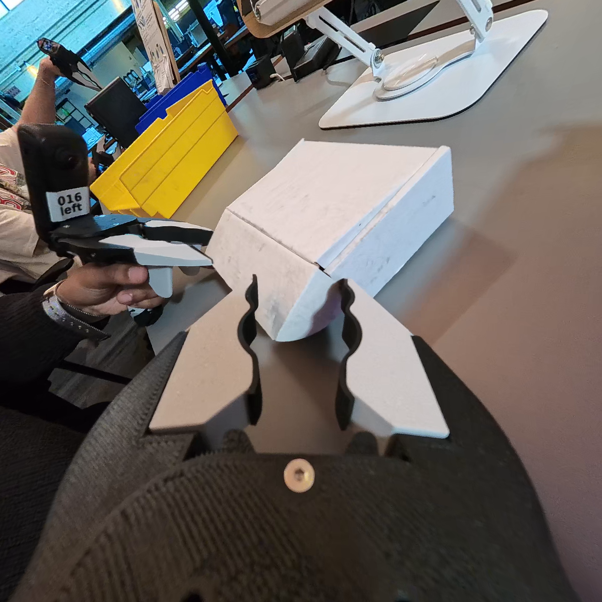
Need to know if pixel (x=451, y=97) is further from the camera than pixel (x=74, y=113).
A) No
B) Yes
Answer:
A
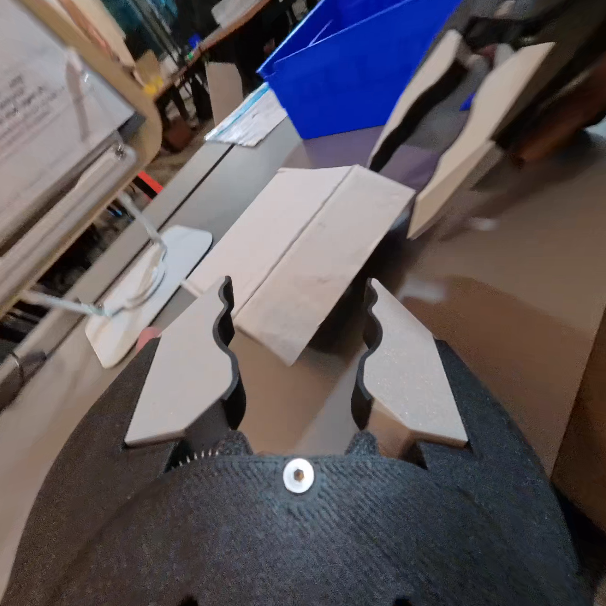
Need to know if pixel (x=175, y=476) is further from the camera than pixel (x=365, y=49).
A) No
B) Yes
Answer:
A
